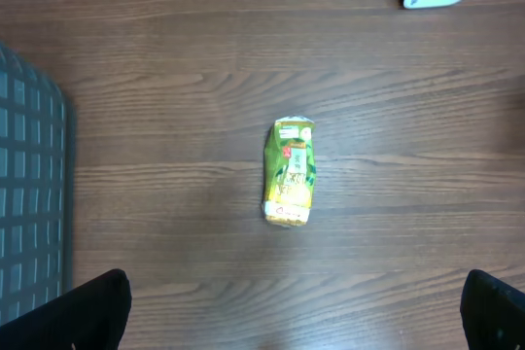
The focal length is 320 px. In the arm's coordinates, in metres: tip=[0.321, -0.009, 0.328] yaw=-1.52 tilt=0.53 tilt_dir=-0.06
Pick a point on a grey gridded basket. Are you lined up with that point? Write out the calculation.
Grey gridded basket: at (26, 116)
Going straight down, the gripper lands at: (272, 219)
Error right in the picture ≈ -0.261 m
Error up in the picture ≈ 0.109 m
Picture right, in the arm's axes = (cos(yaw), sin(yaw)) = (cos(-1.52), sin(-1.52)) = (0.051, -0.999)
Picture up, in the arm's axes = (-sin(yaw), cos(yaw)) = (0.999, 0.051)
Move = error right × picture right + error up × picture up = -0.261 × (0.051, -0.999) + 0.109 × (0.999, 0.051) = (0.096, 0.266) m
Goal = tip + move = (0.321, -0.009) + (0.096, 0.266) = (0.417, 0.257) m
Distance to move = √(0.096² + 0.266²) = 0.283 m
Lined up (within 0.02 m)? 0.283 ≥ 0.02, so no
